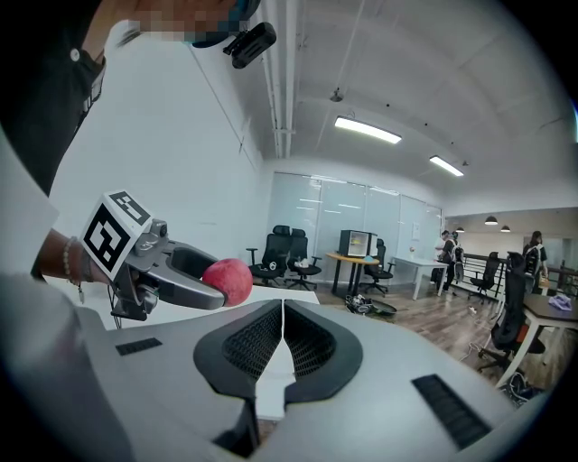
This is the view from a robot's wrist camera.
1. Which of pixel <402, 307> and pixel <200, 198> is at the front, depth-wise?
Pixel <200, 198>, I think.
2. Which of pixel <270, 147> and pixel <279, 350> is at the front, depth-wise?
Pixel <279, 350>, I think.
3. Which of pixel <402, 300> and pixel <197, 302> is at the front, depth-wise?
Pixel <197, 302>, I think.
4. how far pixel <270, 147> from pixel <337, 272>
About 2.96 meters apart.
5. Checking: how far is pixel <337, 272> from my camera right now?
2.47 meters.
6. Distance of pixel <402, 307> relative to pixel <402, 300>?
About 0.36 meters apart.
7. how far pixel <279, 350> from pixel <200, 198>
Roughly 1.13 meters in a straight line.
